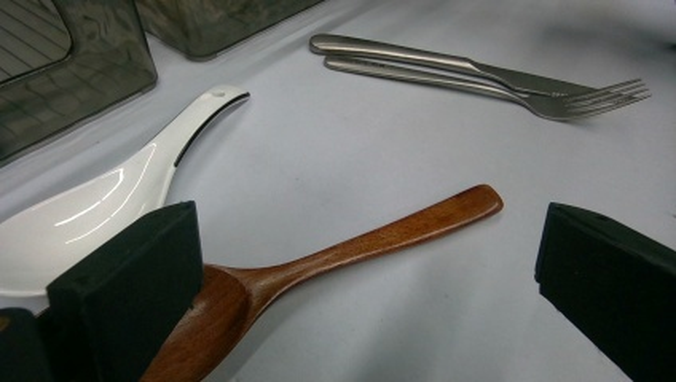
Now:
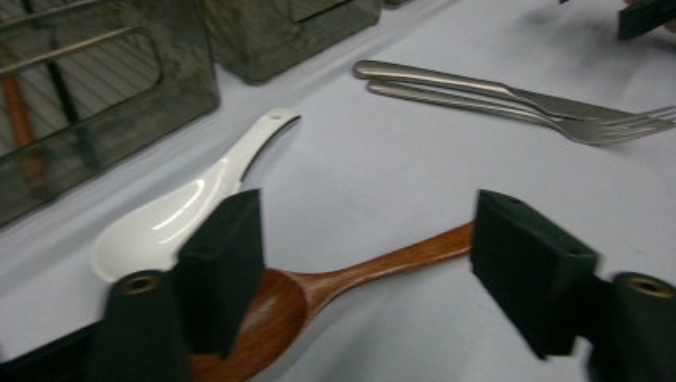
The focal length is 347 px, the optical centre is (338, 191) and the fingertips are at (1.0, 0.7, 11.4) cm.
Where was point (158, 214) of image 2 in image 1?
[66, 209]
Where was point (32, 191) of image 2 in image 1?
out of view
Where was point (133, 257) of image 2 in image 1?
[26, 262]
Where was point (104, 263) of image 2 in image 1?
out of view
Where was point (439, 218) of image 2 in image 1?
[401, 201]
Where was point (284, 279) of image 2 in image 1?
[224, 276]
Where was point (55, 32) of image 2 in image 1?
out of view
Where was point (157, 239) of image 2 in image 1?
[62, 238]
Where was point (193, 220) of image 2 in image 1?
[115, 212]
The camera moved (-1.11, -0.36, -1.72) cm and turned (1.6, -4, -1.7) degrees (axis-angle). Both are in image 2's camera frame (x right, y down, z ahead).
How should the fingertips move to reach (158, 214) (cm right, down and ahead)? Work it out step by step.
Match in image 1: (66, 209)
Lens distortion: small
Without the rotation = (66, 209) rotated by (-1.6, 4, 1.7) degrees = (102, 210)
Parallax in x = 102 - 158 = -56 px
Pixels from centre = 102 - 338 = -236 px
Depth = (focal length * move right - pixels from centre * move ahead) / parallax = (347 * (-1.11) - (-236) * (-1.72)) / (-56) = (-385.17 - 405.92) / (-56) = -791.09 / (-56) = 14.1 cm
Right of the camera = (x - centre x) * depth / focal length = (158 - 338) * 14.1 / 347 = -7.3 cm
Down from the camera = (y - centre y) * depth / focal length = (214 - 191) * 14.1 / 347 = 0.9 cm
Offset = (right, down, depth) - fingertips = (-7.3, 0.9, 14.1) - (1.0, 0.7, 11.4) = (-8.3, 0.2, 2.7) cm
If I closed now, would that point be between the fingertips? no
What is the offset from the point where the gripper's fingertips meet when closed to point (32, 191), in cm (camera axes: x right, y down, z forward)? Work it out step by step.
Match in image 1: out of view, so can't triangulate
Depth ≈ 15.1 cm
Right of the camera = (x - centre x) * depth / focal length = (32 - 338) * 15.1 / 347 = -13.3 cm
Down from the camera = (y - centre y) * depth / focal length = (191 - 191) * 15.1 / 347 = 0.0 cm
Offset = (right, down, depth) - fingertips = (-13.3, 0.0, 15.1) - (1.0, 0.7, 11.4) = (-14.3, -0.7, 3.7) cm
If I closed now, would that point be between the fingertips? no
